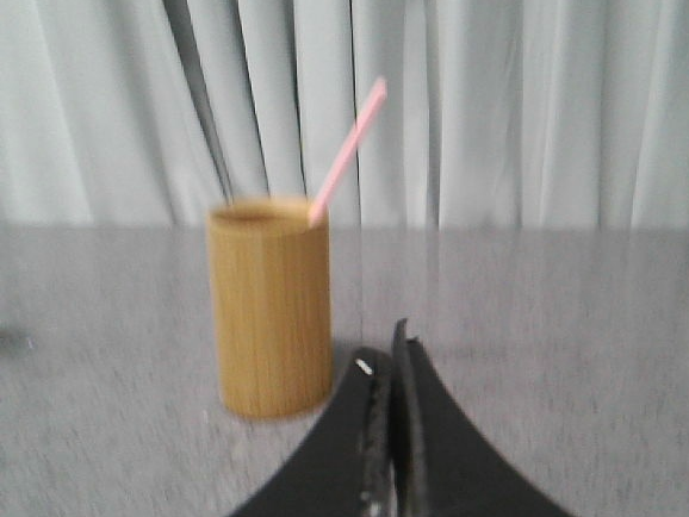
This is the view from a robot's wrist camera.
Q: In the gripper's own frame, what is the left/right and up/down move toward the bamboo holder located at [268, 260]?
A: 3 in left and 3 in down
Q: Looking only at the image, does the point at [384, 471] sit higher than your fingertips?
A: No
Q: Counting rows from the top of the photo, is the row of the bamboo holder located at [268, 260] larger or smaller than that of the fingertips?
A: Smaller
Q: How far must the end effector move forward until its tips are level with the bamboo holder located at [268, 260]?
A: Roughly 9 in
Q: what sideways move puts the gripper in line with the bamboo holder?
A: 3 in left
